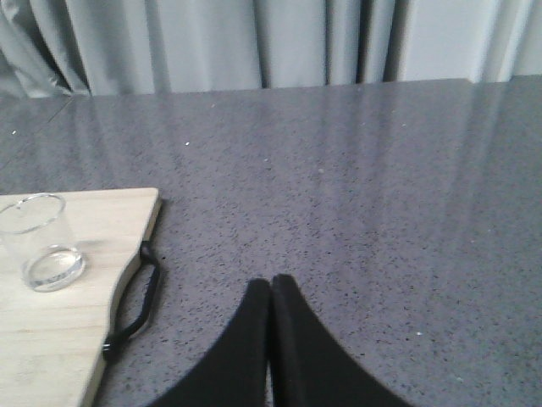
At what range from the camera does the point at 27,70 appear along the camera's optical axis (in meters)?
0.686

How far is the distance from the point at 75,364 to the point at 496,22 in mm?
713

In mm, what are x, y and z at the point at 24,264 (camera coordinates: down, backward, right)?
(52, -312, -186)

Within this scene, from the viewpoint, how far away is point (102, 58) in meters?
0.682

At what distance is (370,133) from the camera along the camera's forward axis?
56.1cm

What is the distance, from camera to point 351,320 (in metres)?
0.309

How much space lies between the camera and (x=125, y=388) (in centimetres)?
27.1

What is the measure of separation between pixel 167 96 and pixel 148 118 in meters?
0.090

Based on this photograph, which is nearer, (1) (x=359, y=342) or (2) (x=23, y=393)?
(2) (x=23, y=393)

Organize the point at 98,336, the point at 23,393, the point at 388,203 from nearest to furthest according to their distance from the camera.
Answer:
the point at 23,393
the point at 98,336
the point at 388,203

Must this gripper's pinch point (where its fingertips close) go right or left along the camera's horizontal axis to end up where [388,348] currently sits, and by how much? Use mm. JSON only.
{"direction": "right", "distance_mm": 78}

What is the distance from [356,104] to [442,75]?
0.605 ft

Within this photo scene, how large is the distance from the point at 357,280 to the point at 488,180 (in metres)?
0.217

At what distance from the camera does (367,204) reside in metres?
0.428

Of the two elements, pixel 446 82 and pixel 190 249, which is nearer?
pixel 190 249

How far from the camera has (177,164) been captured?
516 mm

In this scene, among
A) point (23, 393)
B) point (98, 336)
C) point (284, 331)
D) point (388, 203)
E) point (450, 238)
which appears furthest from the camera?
point (388, 203)

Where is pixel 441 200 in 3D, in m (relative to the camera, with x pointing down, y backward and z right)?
(0.006, -0.429, 0.173)

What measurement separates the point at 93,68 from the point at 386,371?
0.641m

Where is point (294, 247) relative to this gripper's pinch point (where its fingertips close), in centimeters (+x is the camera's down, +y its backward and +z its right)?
(1.6, -26.1, 1.8)

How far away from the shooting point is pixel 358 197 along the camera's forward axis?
17.33 inches

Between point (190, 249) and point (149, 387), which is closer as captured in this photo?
point (149, 387)

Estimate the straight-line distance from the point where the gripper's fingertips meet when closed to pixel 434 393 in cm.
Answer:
19.6

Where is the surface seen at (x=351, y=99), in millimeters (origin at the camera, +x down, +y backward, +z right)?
(-151, -659, 123)

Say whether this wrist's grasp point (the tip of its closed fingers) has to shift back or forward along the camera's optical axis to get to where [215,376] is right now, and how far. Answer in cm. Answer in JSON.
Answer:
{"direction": "back", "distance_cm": 4.8}

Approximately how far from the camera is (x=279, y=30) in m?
0.669

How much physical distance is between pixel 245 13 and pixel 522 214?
0.480 metres
